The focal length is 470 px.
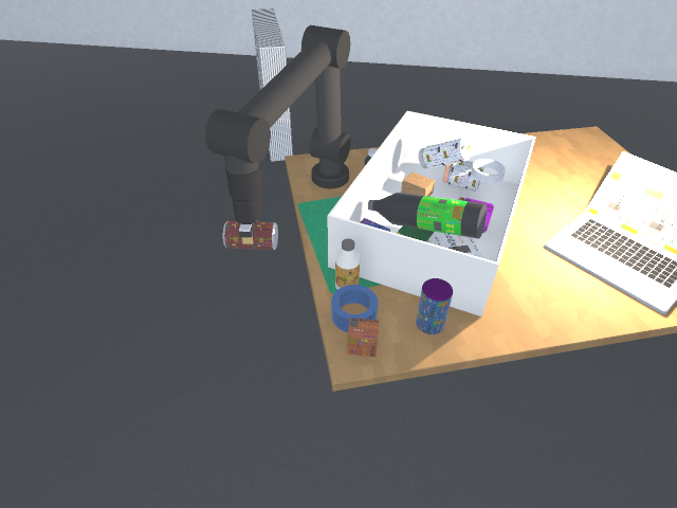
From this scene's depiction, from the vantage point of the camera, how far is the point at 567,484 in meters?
1.507

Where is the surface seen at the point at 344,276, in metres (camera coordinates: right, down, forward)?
(0.014, 0.054, 1.121)

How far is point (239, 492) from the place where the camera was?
4.858ft

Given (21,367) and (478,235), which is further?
(21,367)

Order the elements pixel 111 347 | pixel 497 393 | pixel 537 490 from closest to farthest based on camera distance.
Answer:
pixel 537 490
pixel 497 393
pixel 111 347

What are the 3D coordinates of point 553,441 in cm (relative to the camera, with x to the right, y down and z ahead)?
(73.5, 64.1, 160.9)

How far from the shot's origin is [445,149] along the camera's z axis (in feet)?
4.553

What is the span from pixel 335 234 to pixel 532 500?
1.072 m

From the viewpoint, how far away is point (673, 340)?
192.8 cm

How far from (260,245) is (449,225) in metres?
0.466

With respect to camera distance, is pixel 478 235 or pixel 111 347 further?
pixel 111 347

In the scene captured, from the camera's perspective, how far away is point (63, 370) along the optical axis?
180.1 centimetres

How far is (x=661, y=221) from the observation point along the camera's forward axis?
126.3cm

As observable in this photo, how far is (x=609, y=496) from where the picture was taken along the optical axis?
1479 millimetres

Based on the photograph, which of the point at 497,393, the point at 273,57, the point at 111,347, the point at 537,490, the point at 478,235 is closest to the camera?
the point at 478,235

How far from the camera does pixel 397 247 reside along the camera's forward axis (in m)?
1.083

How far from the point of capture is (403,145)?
1578mm

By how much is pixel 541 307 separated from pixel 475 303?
0.575 ft

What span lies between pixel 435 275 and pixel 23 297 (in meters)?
1.890

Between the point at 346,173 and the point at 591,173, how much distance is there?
0.820 meters

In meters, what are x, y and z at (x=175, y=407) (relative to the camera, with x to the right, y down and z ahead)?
(-0.587, 0.553, 1.691)

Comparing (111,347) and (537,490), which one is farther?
(111,347)

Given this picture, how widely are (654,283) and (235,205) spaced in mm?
1042
